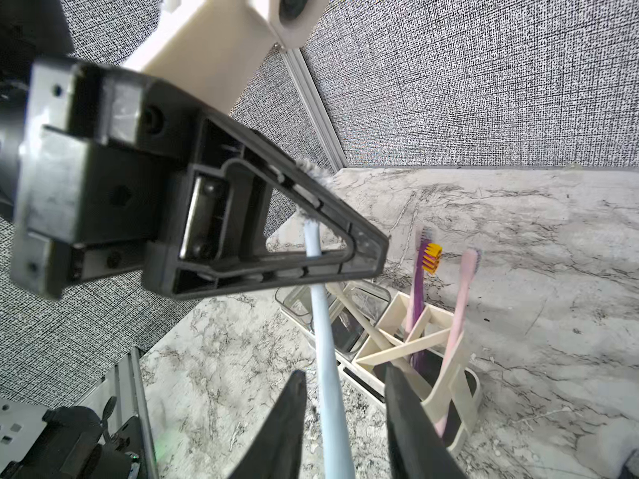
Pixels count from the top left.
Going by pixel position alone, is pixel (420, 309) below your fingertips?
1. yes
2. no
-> 2
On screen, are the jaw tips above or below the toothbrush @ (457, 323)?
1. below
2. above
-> 1
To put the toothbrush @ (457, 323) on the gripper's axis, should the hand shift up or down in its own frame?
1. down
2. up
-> 1
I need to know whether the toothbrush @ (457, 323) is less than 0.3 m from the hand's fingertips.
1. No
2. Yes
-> 2
